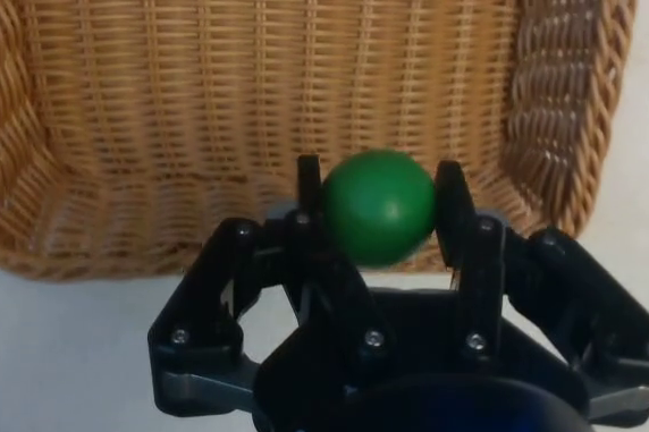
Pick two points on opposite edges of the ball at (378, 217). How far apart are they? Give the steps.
Real size ~ 3.6 cm
Opposite edges: (378, 150), (378, 268)
Size in pixels = 268 - 150 = 118 px
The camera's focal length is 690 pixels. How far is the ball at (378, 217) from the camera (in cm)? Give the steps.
Distance = focal length * real size / size in pixels = 690 * 3.6 / 118 = 21.1 cm
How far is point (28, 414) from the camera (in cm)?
43.9
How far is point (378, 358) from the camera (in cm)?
13.3
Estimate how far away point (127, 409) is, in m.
0.44
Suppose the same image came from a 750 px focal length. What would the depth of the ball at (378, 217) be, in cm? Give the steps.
Distance = focal length * real size / size in pixels = 750 * 3.6 / 118 = 22.9 cm
